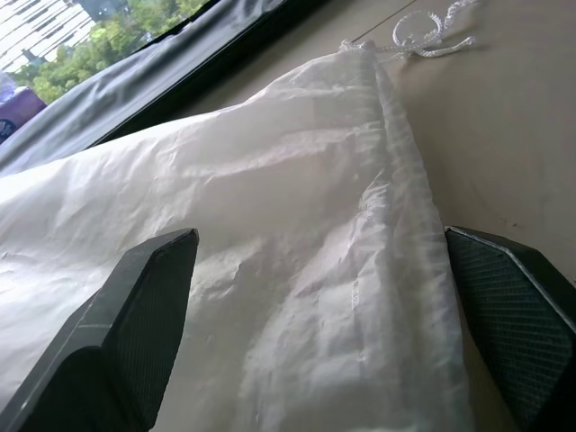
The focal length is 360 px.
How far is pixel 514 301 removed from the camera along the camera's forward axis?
69 millimetres

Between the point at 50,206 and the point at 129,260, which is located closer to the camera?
the point at 129,260

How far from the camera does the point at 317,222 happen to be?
113 millimetres

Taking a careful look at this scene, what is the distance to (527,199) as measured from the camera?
107 mm

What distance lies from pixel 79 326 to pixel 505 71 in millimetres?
181

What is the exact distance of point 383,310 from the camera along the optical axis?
80 millimetres

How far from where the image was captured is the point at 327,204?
116 mm

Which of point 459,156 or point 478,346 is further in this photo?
point 459,156

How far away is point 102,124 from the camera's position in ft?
0.93

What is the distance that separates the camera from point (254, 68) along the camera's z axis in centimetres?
28.0

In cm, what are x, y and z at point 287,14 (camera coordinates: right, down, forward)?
(0.2, -16.4, 28.2)

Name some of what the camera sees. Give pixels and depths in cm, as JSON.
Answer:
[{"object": "drawstring bag", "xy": [244, 234], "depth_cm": 12.1}]

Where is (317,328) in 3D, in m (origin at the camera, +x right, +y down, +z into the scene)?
(0.008, 0.027, 0.087)

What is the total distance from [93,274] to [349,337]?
101 millimetres

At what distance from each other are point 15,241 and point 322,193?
0.456 feet

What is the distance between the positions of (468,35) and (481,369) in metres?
0.18

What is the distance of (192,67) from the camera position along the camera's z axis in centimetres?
27.5

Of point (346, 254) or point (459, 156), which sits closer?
point (346, 254)
